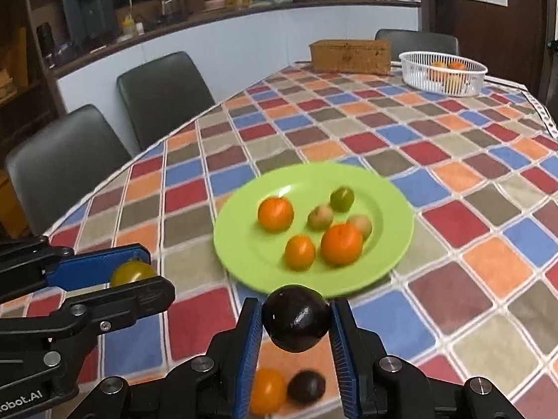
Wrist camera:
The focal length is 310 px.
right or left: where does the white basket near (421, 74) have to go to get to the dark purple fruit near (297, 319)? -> left
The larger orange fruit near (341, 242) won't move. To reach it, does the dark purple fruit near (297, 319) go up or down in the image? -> up
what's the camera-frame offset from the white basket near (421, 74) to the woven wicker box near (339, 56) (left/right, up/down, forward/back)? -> left: 0.201 metres; up: 0.124 metres; forward: 0.152 metres
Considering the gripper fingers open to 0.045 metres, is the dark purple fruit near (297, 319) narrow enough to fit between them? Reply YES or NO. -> YES
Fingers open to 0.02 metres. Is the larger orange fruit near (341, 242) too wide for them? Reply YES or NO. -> YES
